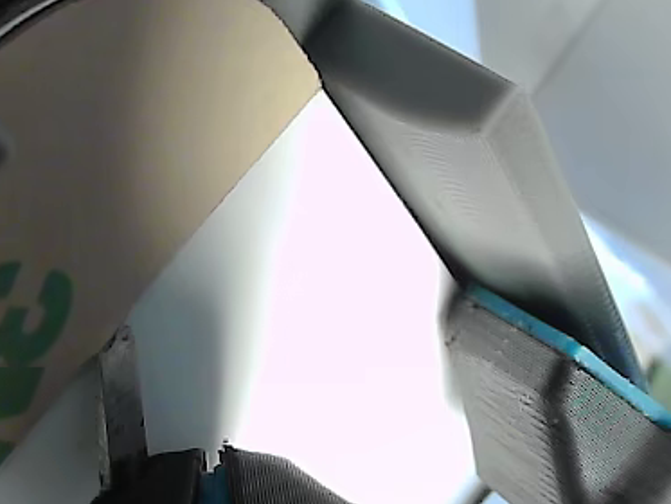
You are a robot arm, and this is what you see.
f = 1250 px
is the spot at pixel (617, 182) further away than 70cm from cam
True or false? false
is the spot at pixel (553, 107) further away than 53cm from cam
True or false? false
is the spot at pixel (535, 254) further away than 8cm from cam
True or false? true
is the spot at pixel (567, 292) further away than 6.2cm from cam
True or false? true
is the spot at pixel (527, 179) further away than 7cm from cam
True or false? true
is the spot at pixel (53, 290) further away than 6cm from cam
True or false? true
